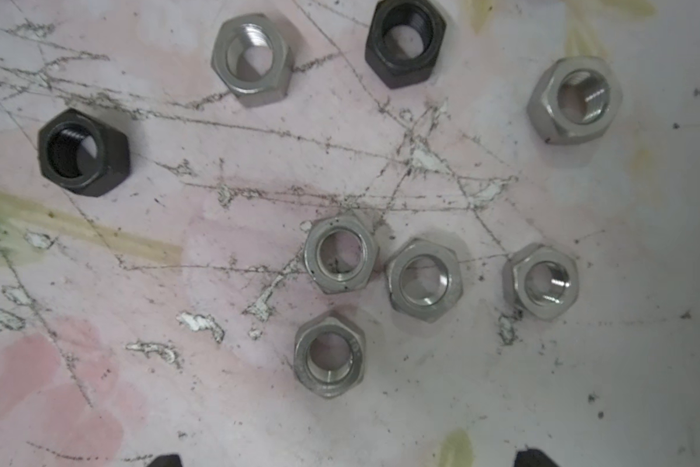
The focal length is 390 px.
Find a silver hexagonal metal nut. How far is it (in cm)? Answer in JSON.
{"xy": [546, 300], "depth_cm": 13.7}
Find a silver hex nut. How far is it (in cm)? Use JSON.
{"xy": [425, 307], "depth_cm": 13.2}
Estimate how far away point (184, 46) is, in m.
0.14
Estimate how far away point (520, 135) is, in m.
0.14
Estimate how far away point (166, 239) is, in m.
0.14
